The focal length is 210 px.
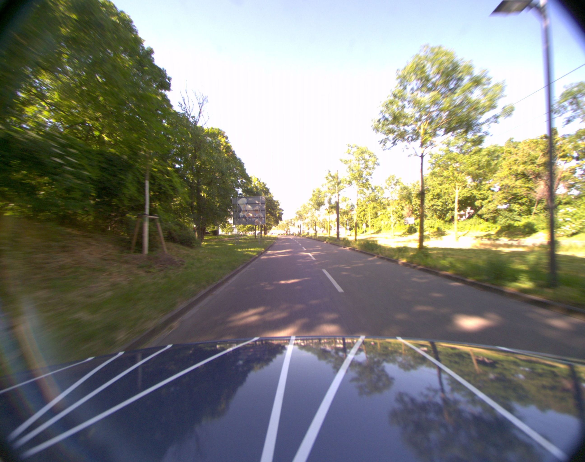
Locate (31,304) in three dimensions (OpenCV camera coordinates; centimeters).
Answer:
(-413, 112, 324)

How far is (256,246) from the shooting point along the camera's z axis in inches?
728

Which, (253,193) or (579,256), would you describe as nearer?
(579,256)

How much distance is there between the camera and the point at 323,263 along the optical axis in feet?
33.5

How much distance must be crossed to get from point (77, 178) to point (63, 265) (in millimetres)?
1977

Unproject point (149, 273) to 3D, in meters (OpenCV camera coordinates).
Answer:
(-3.92, 1.10, 5.59)

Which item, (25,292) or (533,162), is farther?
(533,162)

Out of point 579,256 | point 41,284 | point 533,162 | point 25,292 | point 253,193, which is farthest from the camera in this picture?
point 253,193

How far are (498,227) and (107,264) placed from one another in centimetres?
3694

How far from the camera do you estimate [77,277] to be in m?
4.23

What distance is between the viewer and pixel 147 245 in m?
7.01

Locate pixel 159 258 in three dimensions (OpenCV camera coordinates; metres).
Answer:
(-4.34, 0.80, 6.63)

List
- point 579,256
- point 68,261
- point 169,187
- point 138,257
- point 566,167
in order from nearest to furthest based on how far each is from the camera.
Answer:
point 68,261 → point 138,257 → point 169,187 → point 579,256 → point 566,167

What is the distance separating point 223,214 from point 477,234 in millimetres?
32024

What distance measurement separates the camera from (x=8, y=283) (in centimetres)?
331

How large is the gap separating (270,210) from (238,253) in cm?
2729

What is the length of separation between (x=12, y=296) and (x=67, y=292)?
641mm

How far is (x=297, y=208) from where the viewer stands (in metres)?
61.8

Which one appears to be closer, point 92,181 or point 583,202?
point 92,181

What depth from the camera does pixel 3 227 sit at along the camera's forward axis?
4783 mm

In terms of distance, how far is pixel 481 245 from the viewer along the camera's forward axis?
579 inches

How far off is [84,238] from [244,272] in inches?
206

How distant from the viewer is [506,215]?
985 inches
